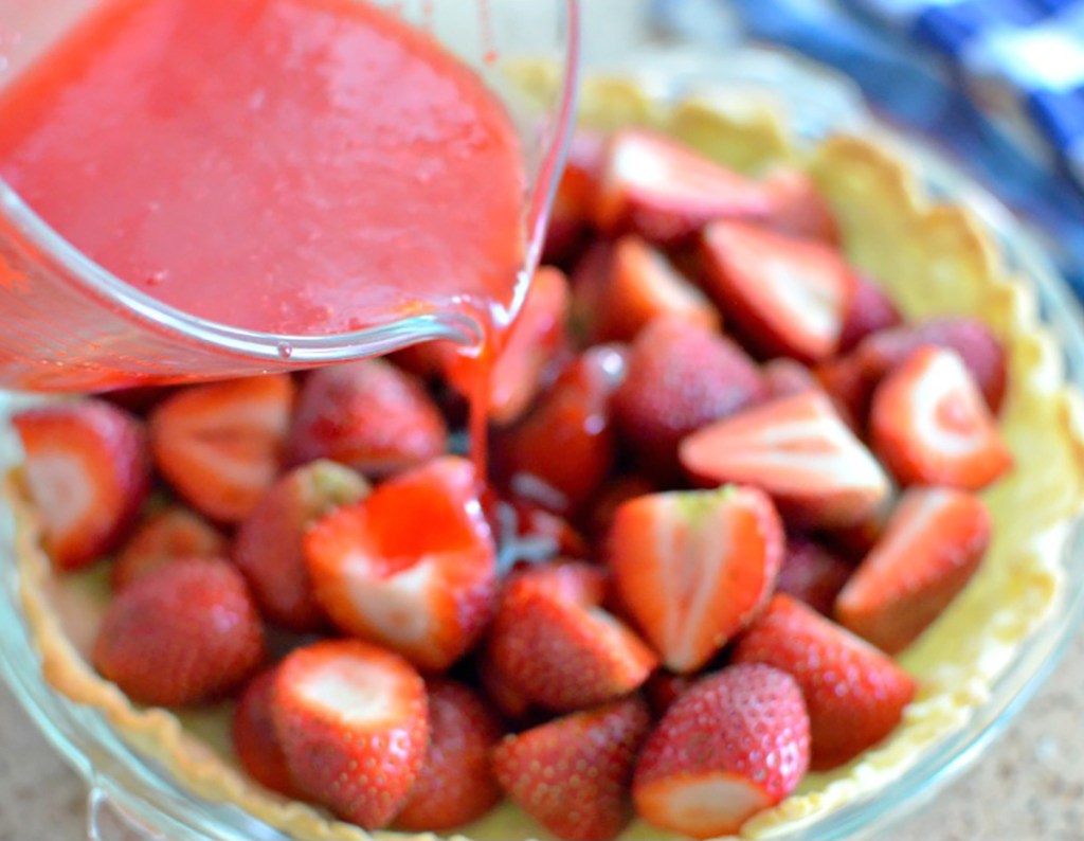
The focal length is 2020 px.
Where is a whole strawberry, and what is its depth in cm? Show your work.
Position in the image: (351, 727)
Opposite edges: (323, 643), (384, 825)
Span in the image = √((384 − 323)² + (825 − 643)²) = 192 px
True span ≈ 3.2 cm
Distance from the camera = focal length × true span ÷ span in the image = 2020 × 3.2 ÷ 192 = 33.7 cm
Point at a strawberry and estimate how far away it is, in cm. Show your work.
Position in the image: (409, 565)
Opposite edges: (385, 645), (439, 458)
Span in the image = √((439 − 385)² + (645 − 458)²) = 195 px
True span ≈ 3.5 cm
Distance from the camera = focal length × true span ÷ span in the image = 2020 × 3.5 ÷ 195 = 36.3 cm
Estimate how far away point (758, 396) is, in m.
0.395
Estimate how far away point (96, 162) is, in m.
0.333
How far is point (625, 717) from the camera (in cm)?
35.1
